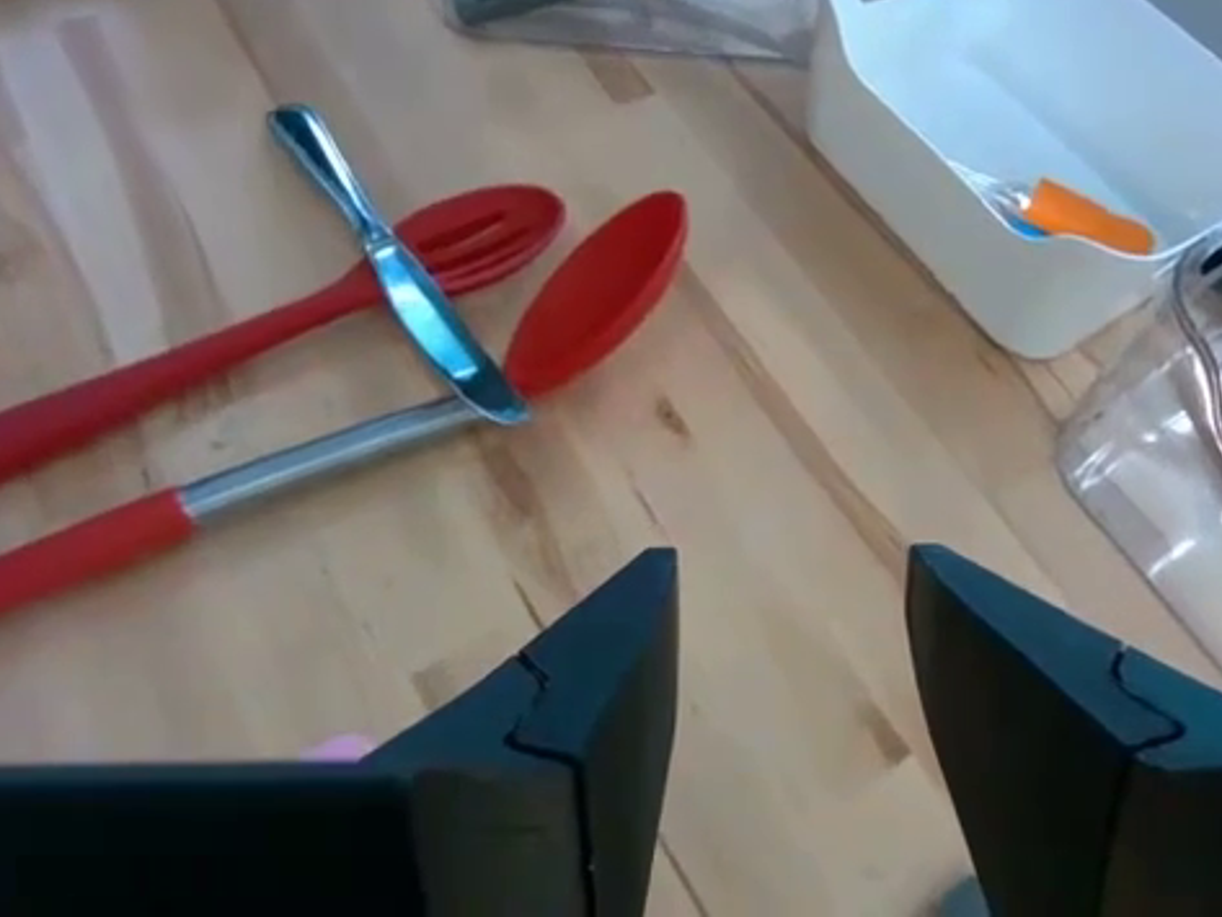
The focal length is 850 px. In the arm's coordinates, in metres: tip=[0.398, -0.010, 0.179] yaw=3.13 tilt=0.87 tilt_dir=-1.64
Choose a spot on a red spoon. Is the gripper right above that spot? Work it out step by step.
Red spoon: at (605, 288)
Where the gripper would land: (719, 788)
Offset right in the image ≈ -0.047 m
Offset up in the image ≈ 0.171 m
Image right, in the arm's axes = (cos(yaw), sin(yaw)) = (cos(3.13), sin(3.13)) = (-1.000, 0.012)
Image up, in the arm's axes = (-sin(yaw), cos(yaw)) = (-0.012, -1.000)
Move = offset right × image right + offset up × image up = -0.047 × (-1.000, 0.012) + 0.171 × (-0.012, -1.000) = (0.045, -0.172) m
New position = tip + move = (0.398, -0.010) + (0.045, -0.172) = (0.443, -0.182) m
Length of the move = √(0.045² + (-0.172)²) = 0.178 m
Lined up (within 0.02 m)? 0.178 ≥ 0.02, so no
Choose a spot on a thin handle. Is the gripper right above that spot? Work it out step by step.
Thin handle: at (145, 528)
Where the gripper would land: (719, 788)
Offset right in the image ≈ -0.189 m
Offset up in the image ≈ 0.072 m
Image right, in the arm's axes = (cos(yaw), sin(yaw)) = (cos(3.13), sin(3.13)) = (-1.000, 0.012)
Image up, in the arm's axes = (-sin(yaw), cos(yaw)) = (-0.012, -1.000)
Move = offset right × image right + offset up × image up = -0.189 × (-1.000, 0.012) + 0.072 × (-0.012, -1.000) = (0.188, -0.074) m
New position = tip + move = (0.398, -0.010) + (0.188, -0.074) = (0.586, -0.084) m
Length of the move = √(0.188² + (-0.074)²) = 0.202 m
Lined up (within 0.02 m)? 0.202 ≥ 0.02, so no
